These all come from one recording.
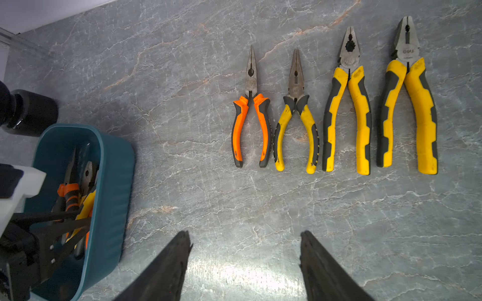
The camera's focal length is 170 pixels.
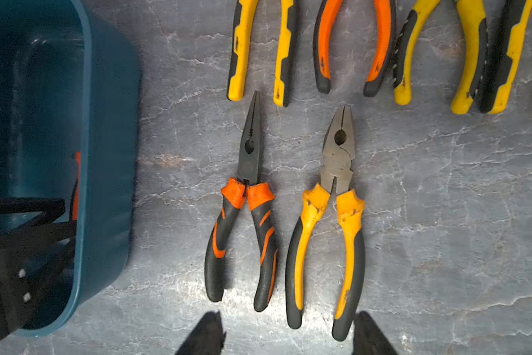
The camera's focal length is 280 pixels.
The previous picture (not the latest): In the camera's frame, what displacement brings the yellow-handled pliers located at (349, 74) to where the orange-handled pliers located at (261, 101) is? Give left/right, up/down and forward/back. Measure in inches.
Left by 4.3 inches; down by 1.1 inches; forward by 0.7 inches.

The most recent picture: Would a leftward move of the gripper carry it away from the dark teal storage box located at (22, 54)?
No.

